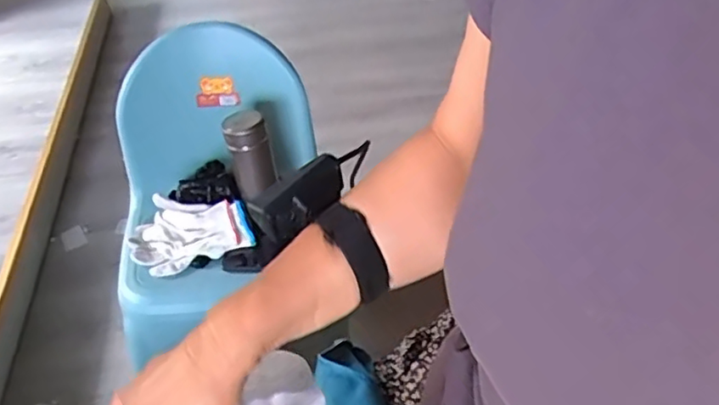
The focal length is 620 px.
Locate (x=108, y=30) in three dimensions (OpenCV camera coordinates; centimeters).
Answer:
(-78.1, -53.5, 186.7)

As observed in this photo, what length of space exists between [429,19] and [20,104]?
51.29 inches

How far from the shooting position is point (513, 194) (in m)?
0.256

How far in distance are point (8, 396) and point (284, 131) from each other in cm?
66.7

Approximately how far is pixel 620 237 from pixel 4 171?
135.3cm

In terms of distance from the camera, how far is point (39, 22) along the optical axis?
5.529 ft

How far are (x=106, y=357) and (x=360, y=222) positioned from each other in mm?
918

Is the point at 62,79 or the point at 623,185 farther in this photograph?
the point at 62,79

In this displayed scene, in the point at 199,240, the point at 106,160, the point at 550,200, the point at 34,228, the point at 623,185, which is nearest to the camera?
the point at 623,185

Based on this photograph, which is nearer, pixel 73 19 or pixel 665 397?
pixel 665 397

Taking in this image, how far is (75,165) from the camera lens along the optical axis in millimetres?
1401

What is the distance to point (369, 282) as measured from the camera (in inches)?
15.89

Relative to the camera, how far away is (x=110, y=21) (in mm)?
1894

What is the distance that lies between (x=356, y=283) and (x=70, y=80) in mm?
1367

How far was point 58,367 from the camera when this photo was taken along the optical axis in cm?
108.1

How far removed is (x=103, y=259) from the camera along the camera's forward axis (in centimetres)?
129.3

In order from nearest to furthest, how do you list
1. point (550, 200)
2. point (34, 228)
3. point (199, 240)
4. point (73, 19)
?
point (550, 200) → point (199, 240) → point (34, 228) → point (73, 19)

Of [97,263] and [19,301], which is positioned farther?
[97,263]

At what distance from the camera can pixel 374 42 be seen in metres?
2.029

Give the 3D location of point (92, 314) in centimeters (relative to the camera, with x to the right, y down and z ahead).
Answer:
(-52.8, 22.2, 117.7)

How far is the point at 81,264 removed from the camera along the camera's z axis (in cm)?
126.5

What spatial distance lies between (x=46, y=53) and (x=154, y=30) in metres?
0.458

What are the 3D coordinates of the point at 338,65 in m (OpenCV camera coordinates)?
(-0.068, -0.414, 1.878)
